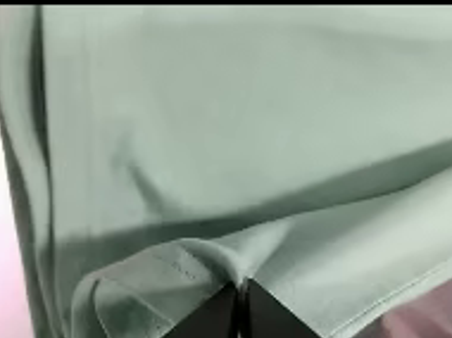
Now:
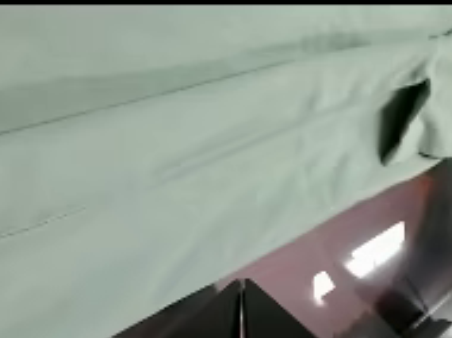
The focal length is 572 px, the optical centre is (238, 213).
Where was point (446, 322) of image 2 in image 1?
out of view
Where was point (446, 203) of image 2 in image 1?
out of view
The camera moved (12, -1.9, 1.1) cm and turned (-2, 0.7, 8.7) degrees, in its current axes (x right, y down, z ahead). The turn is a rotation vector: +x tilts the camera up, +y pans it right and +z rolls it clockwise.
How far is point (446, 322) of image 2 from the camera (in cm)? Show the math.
Match in image 1: out of view, so can't triangulate
Estimated depth ≈ 67.7 cm
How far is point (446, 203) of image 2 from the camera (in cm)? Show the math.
Match in image 1: out of view, so can't triangulate
Estimated depth ≈ 63.8 cm
